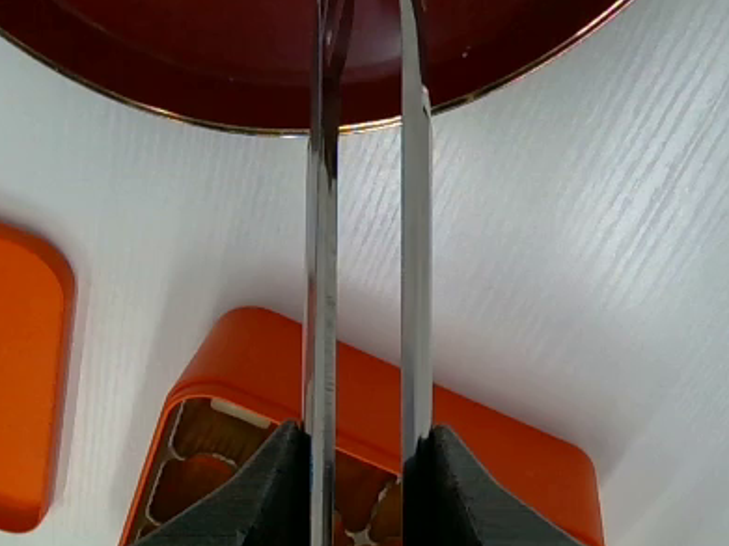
For this image, is the camera closer to the point at x=88, y=535 or not, when compared with the point at x=385, y=286?
1) No
2) Yes
1
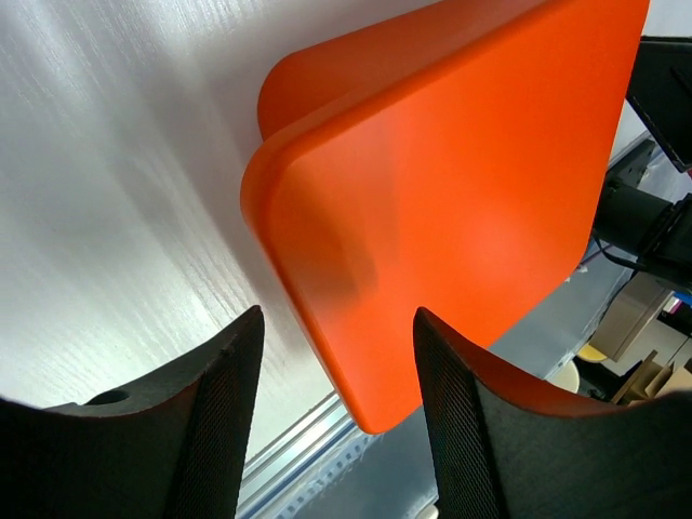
For this image, is the camera closer to the point at x=655, y=186 or not, when compared with the point at x=75, y=280?
1) Yes
2) No
2
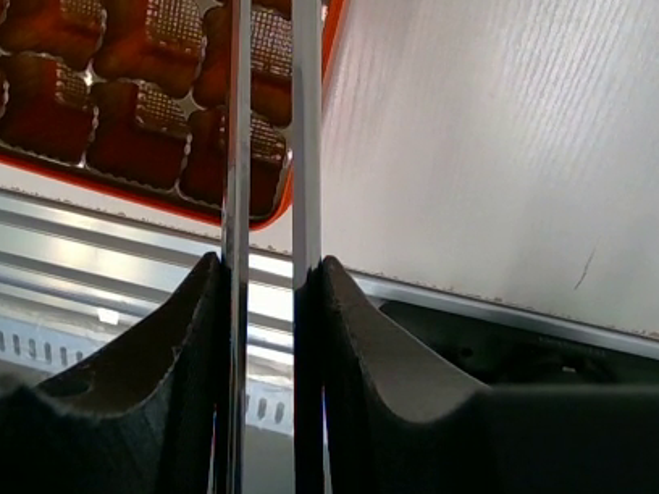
For this image, is the camera closer to the point at x=191, y=378 or not, when compared with the point at x=2, y=254?
1) No
2) Yes
2
